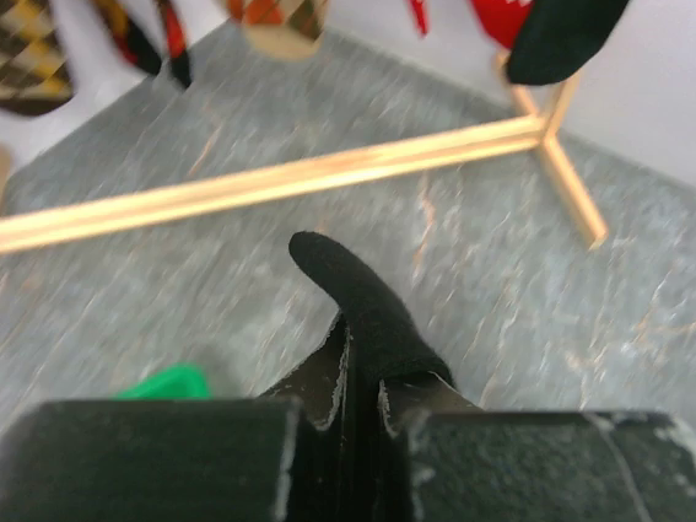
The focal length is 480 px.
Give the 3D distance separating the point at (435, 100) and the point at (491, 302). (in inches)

10.6 in

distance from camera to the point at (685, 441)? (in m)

0.031 m

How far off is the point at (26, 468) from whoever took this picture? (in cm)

3.2 cm

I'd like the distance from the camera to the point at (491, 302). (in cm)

43.2 cm

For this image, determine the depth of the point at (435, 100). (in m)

0.568 m

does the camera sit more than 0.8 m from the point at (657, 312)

no

